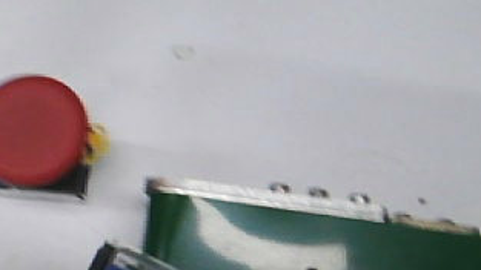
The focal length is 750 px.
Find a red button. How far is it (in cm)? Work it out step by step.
Pixel: (33, 120)
Endpoints: (29, 75), (29, 184)
Apparent size = 184 - 75 = 109 px
True size ≈ 3.6 cm
Distance = focal length × true size / apparent size = 750 × 3.6 / 109 = 24.8 cm
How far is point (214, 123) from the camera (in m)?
0.326
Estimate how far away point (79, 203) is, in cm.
31.4
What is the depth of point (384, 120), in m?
0.333
